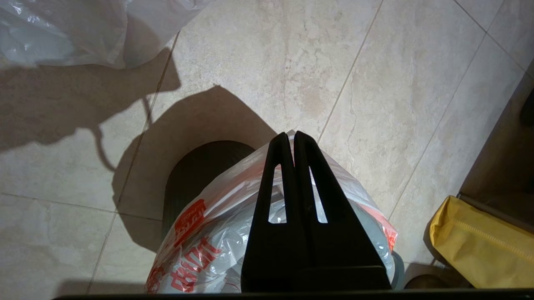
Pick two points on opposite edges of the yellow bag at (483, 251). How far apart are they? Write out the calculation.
Physical size ≈ 16.9 cm
Endpoints: (469, 281), (499, 219)
Size in pixels = √((499 − 469)² + (281 − 219)²) = 69 px
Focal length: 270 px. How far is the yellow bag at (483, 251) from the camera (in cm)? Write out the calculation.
Distance from the camera = focal length × physical size ÷ size in pixels = 270 × 16.9 ÷ 69 = 66.1 cm
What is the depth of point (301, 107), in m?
0.50
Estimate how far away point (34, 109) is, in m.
0.36
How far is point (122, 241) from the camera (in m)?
0.46
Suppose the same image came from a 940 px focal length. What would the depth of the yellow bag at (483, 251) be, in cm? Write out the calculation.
Distance from the camera = focal length × physical size ÷ size in pixels = 940 × 16.9 ÷ 69 = 230.2 cm
